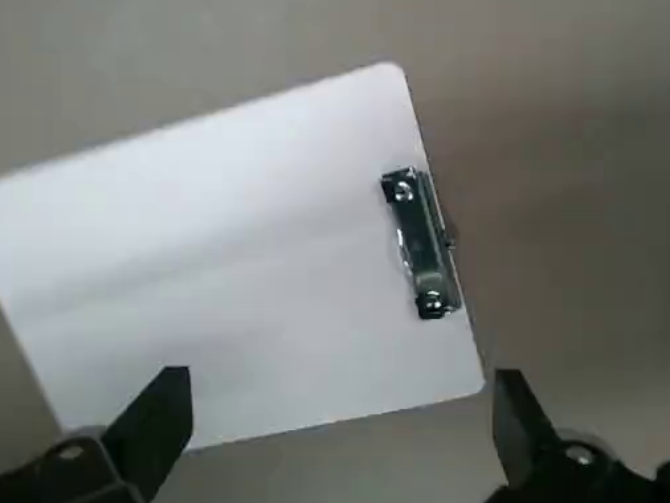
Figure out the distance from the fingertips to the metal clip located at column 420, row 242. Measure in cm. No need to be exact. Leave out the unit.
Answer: 16
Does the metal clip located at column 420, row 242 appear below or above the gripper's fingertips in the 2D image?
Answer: above
